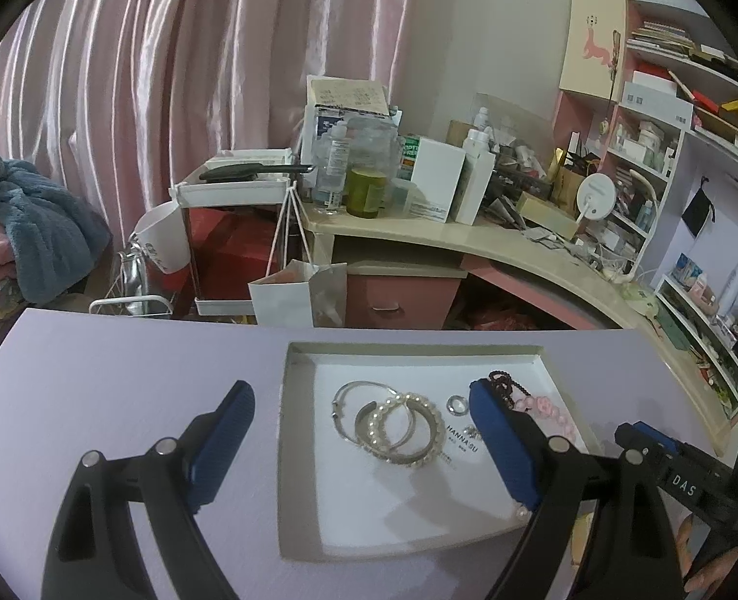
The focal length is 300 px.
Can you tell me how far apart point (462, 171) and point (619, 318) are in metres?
0.53

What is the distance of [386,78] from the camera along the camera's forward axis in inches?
26.55

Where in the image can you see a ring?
(457, 406)

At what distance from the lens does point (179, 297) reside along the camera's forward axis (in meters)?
0.56

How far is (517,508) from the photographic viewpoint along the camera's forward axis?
0.607ft

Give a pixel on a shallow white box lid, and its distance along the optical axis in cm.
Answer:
(300,450), 20.8 cm

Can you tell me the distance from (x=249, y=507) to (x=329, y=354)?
6.23 inches

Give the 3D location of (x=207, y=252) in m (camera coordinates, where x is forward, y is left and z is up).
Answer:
(0.522, 0.315, 0.095)

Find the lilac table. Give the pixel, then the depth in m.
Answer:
[120,368], 0.221 m

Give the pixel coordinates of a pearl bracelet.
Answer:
(402, 434)

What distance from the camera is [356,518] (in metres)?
0.17

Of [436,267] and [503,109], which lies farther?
[503,109]

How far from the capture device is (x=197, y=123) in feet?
2.12

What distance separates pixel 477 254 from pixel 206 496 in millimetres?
659

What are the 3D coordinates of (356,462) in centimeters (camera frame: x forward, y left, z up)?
(21.0, 0.9, -12.7)

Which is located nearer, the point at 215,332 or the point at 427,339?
the point at 215,332

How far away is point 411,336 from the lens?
0.34 metres

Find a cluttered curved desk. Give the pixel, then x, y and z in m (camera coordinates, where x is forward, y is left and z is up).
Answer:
(461,231), at (0.687, -0.224, 0.164)

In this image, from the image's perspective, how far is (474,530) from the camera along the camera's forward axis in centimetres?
17.0

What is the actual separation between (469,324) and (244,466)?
962 millimetres

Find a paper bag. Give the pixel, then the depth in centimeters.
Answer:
(296, 295), 52.6 centimeters

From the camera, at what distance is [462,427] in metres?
0.25
